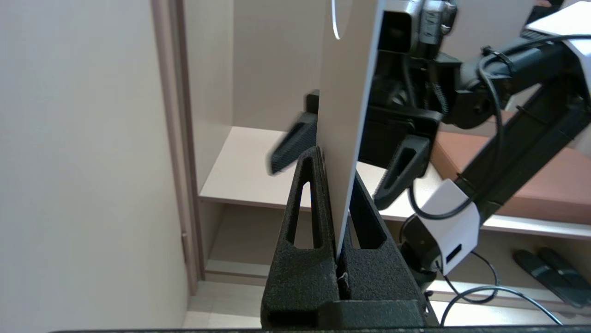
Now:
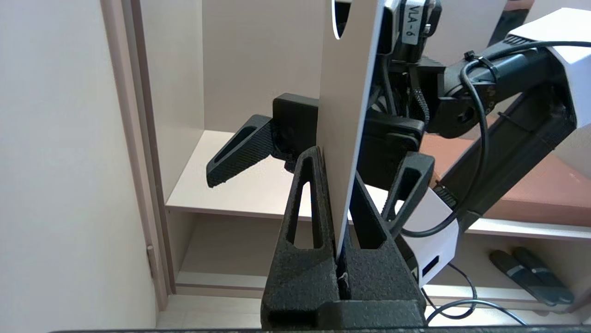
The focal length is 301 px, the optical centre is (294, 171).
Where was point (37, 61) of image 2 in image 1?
[104, 62]
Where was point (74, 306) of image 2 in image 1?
[125, 280]
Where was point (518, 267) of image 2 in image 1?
[543, 267]
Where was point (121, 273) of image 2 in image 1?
[161, 255]
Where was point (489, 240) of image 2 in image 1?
[513, 239]
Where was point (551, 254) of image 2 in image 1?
[579, 255]
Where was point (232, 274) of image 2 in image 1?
[258, 264]
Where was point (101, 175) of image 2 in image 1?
[147, 165]
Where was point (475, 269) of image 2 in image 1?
[498, 268]
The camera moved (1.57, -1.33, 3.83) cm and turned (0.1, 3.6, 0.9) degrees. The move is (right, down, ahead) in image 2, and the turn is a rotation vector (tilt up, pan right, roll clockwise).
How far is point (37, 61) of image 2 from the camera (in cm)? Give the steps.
Match in image 1: (104, 62)
Lens distortion: small
Corrected for the turn = (104, 62) rotated by (-0.1, -3.6, -0.9) degrees = (75, 61)
Shift in x = 75 − 37 = 38 px
Pixels from centre = 75 − 294 = -219 px
Depth = (focal length × move right − pixels from centre × move ahead) ÷ shift = (301 × 1.57 − (-219) × 3.83) ÷ 38 = (472.57 − (-838.77)) ÷ 38 = 1311.34 ÷ 38 = 34.5 cm
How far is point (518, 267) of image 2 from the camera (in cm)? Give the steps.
Match in image 1: (543, 267)
Lens distortion: small
Corrected for the turn = (543, 267) rotated by (-0.1, -3.6, -0.9) degrees = (514, 259)
Shift in y = 259 − 267 = -8 px, too small to triangulate
Estimated depth ≈ 101.4 cm
